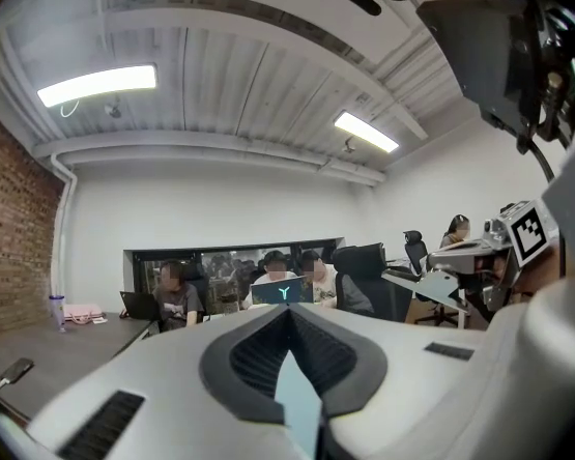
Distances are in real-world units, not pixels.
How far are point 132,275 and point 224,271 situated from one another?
3.951 feet

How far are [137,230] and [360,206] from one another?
385.4 cm

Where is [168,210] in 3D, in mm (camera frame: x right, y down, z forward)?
(-1493, -240, 1641)

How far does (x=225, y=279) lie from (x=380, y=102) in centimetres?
289.7

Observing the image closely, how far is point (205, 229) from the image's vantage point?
1846 mm

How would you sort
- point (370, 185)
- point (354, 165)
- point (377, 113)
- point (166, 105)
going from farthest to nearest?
point (370, 185) → point (354, 165) → point (377, 113) → point (166, 105)

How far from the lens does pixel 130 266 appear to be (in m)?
1.342

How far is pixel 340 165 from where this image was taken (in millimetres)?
2156

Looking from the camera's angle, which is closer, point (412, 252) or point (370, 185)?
point (412, 252)

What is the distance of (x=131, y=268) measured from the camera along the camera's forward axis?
53.21 inches

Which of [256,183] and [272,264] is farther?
[256,183]

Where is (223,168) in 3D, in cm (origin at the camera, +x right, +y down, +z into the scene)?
(-93.1, -90.9, 207.9)

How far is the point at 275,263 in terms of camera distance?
132.3cm

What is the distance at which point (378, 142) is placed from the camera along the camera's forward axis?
64.46 inches

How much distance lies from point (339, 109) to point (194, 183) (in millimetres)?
2173

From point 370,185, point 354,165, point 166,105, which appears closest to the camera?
point 166,105

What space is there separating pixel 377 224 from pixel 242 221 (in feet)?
8.378

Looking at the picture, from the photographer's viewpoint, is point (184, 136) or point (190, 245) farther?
point (190, 245)

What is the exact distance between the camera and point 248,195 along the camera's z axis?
7.205 feet

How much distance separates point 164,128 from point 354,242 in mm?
3664

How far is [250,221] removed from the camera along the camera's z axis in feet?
7.069

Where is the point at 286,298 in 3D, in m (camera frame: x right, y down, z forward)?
(-0.002, 0.365, 0.789)

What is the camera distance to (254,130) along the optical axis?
189.7 cm
